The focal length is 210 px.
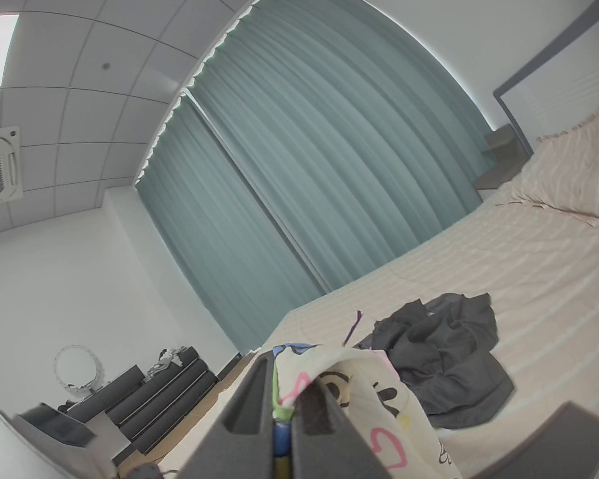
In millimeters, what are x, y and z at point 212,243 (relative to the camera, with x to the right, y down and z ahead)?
(-934, 40, 2096)

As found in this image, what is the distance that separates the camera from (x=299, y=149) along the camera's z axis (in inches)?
60.20

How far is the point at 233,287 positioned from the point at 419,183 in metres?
1.971

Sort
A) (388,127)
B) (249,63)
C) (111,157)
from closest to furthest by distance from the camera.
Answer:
(388,127)
(249,63)
(111,157)

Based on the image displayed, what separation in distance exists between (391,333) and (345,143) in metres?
1.317

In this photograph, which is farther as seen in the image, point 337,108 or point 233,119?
point 233,119

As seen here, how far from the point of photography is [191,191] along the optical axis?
2016 mm

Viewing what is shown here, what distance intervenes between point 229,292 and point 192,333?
679 millimetres

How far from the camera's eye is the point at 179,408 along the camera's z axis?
146.3cm

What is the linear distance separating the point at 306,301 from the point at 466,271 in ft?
4.723

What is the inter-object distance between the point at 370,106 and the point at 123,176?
2.942m

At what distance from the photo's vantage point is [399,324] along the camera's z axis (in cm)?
47.3

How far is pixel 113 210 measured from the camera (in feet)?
6.617

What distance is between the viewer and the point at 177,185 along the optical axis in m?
2.074

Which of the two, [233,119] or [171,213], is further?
[171,213]

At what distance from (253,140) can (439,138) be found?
141.5 centimetres

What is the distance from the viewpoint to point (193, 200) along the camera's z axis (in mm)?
2039

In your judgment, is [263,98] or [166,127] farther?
[166,127]

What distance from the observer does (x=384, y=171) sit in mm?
1370

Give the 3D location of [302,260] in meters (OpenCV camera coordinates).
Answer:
(0.025, 0.181, 1.764)

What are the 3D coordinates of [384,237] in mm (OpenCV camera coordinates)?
(623, -20, 1476)

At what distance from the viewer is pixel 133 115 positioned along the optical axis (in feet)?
5.050

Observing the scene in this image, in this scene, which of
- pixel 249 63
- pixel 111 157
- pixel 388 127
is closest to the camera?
pixel 388 127
